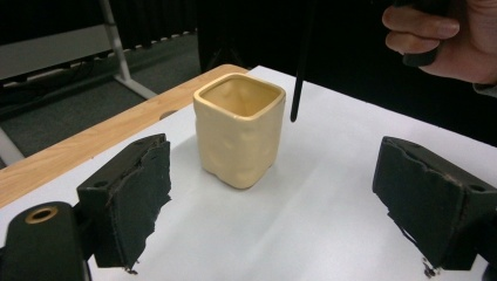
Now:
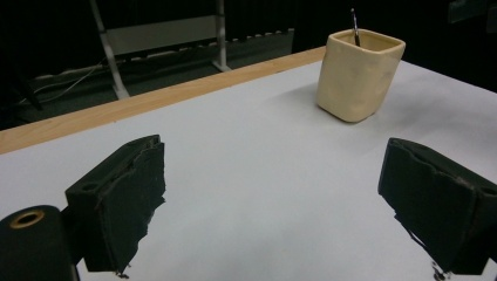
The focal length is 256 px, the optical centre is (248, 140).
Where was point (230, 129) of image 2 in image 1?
hidden
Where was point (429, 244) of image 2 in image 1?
on the gripper
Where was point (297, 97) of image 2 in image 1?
[180, 158]
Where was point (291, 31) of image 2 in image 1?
[197, 32]
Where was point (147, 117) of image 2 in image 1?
out of view
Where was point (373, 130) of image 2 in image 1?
[270, 192]
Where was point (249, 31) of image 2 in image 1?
[151, 36]
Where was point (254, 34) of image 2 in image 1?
[160, 38]
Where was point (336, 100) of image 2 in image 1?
[221, 167]
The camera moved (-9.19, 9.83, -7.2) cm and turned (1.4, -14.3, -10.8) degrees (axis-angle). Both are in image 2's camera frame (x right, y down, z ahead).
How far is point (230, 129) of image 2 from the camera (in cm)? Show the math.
In image 1: hidden, so can't triangulate
Depth ≈ 36.2 cm
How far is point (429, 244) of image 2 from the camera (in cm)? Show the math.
In image 1: it moves with the camera, so can't triangulate
Depth ≈ 7.5 cm
